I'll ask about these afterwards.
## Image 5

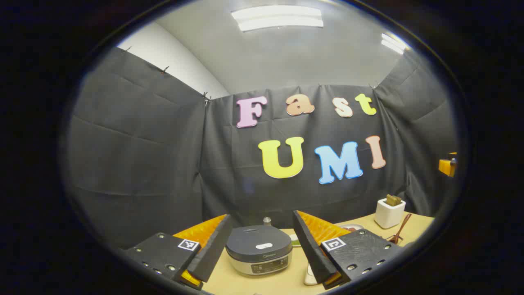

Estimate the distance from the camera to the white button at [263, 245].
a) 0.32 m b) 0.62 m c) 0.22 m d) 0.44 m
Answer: a)
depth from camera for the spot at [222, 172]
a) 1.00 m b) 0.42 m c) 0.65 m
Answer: a)
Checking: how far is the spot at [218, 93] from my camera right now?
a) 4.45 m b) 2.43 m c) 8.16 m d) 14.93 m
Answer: b)
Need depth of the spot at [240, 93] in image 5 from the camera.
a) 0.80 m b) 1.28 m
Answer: b)
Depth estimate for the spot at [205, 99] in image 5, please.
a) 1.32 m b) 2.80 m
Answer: a)
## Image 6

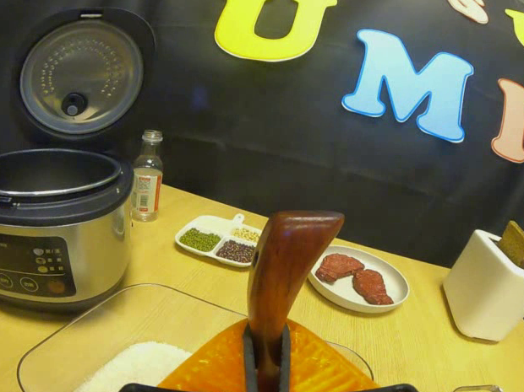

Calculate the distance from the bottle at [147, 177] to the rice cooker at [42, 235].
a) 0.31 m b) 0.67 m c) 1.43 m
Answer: a)
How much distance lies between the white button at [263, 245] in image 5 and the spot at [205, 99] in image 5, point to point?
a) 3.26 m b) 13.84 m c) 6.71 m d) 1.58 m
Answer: d)
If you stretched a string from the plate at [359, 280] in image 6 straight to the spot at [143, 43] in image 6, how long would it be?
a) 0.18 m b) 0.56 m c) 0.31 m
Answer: b)
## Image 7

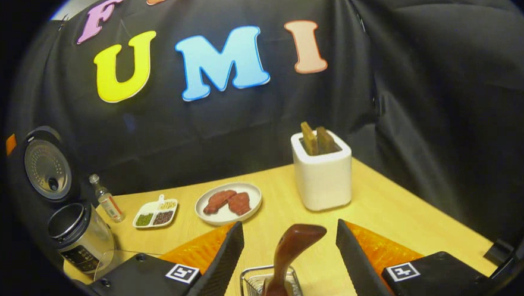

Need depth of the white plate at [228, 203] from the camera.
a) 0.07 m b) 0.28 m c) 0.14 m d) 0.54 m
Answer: d)
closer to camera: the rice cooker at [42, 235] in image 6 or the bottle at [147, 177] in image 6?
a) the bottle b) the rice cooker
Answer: b)
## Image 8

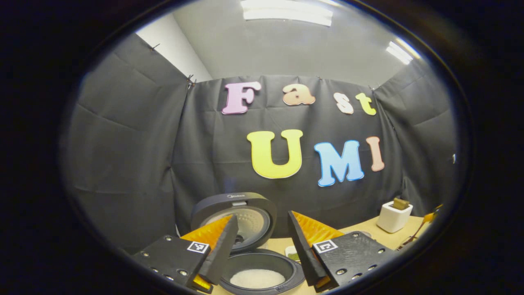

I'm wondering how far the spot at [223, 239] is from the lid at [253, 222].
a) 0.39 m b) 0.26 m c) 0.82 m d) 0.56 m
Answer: b)
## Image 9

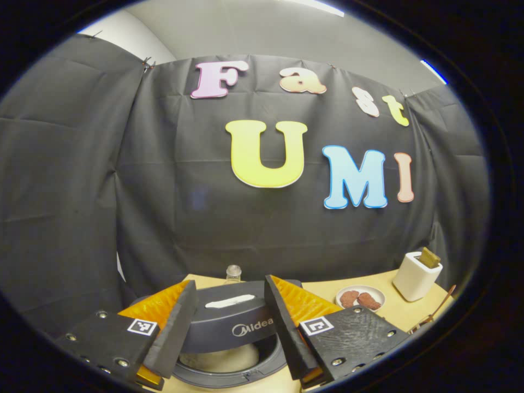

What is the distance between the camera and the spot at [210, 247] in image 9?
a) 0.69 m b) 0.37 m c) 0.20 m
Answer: a)
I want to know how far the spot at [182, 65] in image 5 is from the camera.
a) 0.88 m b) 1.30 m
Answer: b)
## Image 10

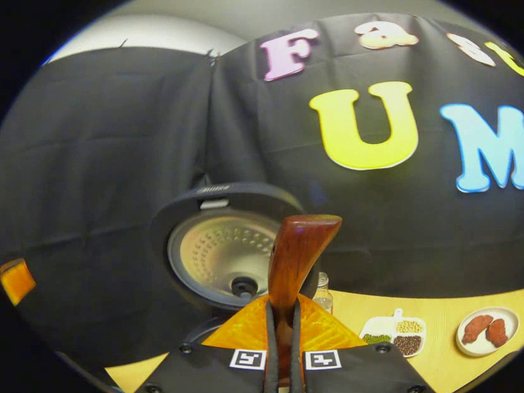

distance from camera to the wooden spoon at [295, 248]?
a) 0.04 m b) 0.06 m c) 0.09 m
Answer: c)
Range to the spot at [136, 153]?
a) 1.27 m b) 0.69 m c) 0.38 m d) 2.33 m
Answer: b)
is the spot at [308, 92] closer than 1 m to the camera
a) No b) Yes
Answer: b)
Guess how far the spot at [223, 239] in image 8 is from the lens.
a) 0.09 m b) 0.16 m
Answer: a)
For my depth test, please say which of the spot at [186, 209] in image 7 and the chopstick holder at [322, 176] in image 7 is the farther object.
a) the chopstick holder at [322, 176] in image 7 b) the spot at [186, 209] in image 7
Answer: b)
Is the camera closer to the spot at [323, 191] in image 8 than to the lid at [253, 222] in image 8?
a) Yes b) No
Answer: b)
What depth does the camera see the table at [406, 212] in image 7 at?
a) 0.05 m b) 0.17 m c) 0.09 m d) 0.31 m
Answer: d)
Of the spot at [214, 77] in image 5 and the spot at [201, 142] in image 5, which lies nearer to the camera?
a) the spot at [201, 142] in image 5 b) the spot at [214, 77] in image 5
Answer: a)
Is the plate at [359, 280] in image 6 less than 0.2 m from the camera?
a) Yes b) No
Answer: b)
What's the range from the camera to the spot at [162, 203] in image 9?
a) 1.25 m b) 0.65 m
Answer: b)
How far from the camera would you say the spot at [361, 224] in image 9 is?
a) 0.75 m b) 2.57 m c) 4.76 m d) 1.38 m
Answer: a)
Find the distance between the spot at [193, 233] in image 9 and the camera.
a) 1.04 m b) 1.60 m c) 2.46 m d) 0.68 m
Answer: d)
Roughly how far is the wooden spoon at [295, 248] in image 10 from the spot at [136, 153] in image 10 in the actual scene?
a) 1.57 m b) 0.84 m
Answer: b)
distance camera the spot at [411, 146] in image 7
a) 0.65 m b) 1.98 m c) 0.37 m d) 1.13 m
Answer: a)
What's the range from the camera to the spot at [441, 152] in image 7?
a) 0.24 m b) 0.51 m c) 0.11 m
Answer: b)
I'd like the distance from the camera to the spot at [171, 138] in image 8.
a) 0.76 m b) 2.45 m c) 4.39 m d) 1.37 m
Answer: a)
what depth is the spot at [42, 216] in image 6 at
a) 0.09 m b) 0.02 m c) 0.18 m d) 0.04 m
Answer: c)
